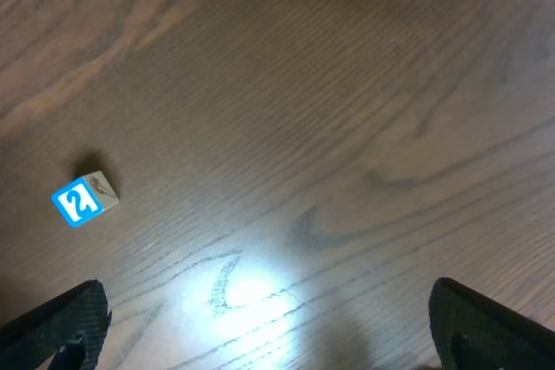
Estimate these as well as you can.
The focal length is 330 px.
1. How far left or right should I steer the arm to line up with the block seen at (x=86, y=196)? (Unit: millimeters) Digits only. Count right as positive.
-131
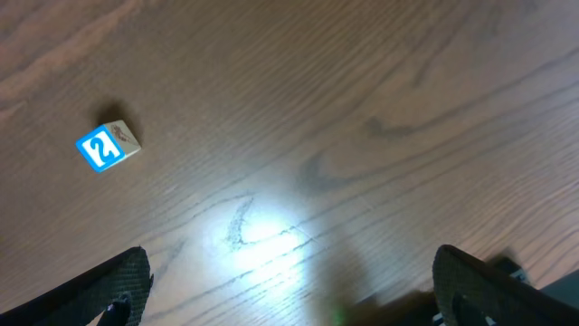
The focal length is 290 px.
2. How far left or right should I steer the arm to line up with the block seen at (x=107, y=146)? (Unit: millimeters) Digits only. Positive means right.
-144
